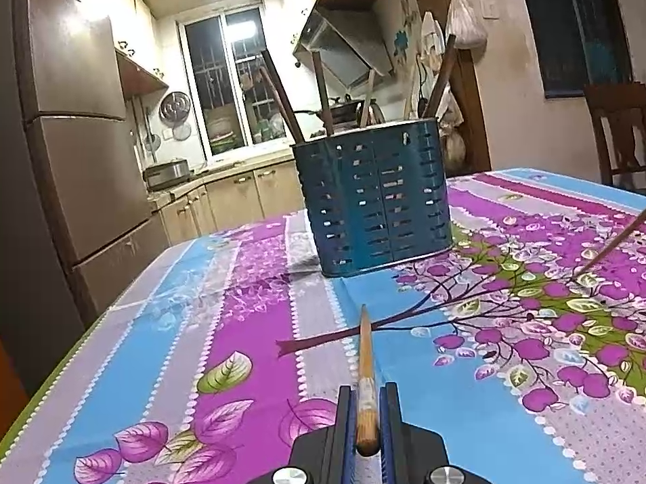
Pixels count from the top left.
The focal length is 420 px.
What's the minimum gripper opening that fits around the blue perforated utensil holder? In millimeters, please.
143mm.
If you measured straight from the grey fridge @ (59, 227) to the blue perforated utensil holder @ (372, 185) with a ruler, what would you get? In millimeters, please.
752mm.
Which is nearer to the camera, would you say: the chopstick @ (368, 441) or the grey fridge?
The chopstick.
